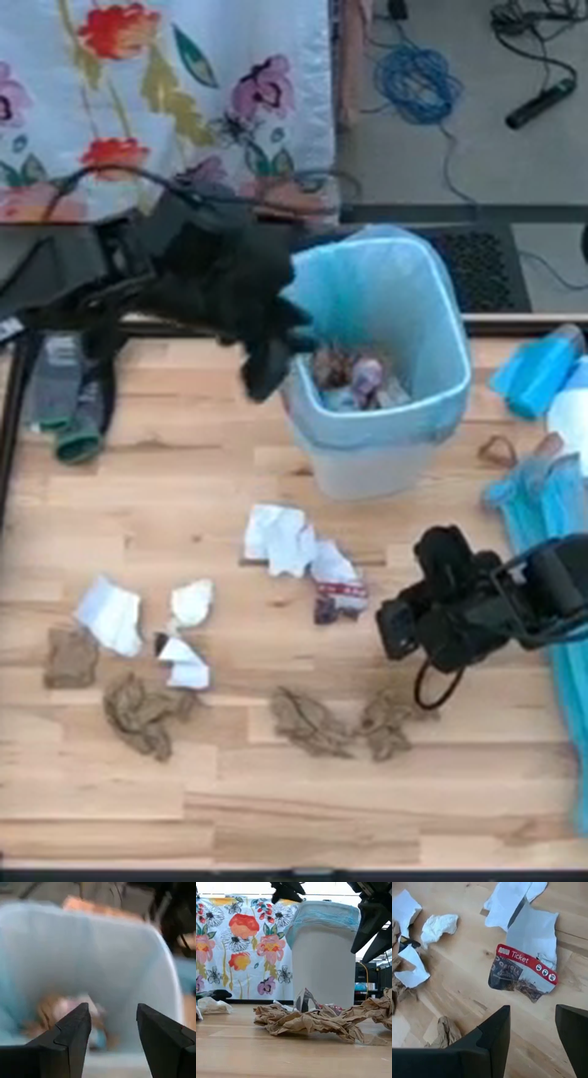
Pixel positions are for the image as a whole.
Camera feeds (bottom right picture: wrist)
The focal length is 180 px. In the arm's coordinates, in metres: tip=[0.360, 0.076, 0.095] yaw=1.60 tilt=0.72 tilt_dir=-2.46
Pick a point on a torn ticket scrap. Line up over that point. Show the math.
Torn ticket scrap: at (524, 964)
Where the gripper would land: (568, 1013)
Gap right in the picture ≈ -0.045 m
Gap up in the picture ≈ 0.058 m
Picture right, in the arm's axes = (cos(yaw), sin(yaw)) = (cos(1.60), sin(1.60)) = (-0.029, 1.000)
Picture up, in the arm's axes = (-sin(yaw), cos(yaw)) = (-1.000, -0.029)
Move = gap right × picture right + gap up × picture up = -0.045 × (-0.029, 1.000) + 0.058 × (-1.000, -0.029) = (-0.057, -0.047) m
Target = tip + move = (0.360, 0.076) + (-0.057, -0.047) = (0.303, 0.029) m
Distance to move = √((-0.057)² + (-0.047)²) = 0.074 m
Lined up before moving (within 0.02 m)? 0.074 ≥ 0.02, so no
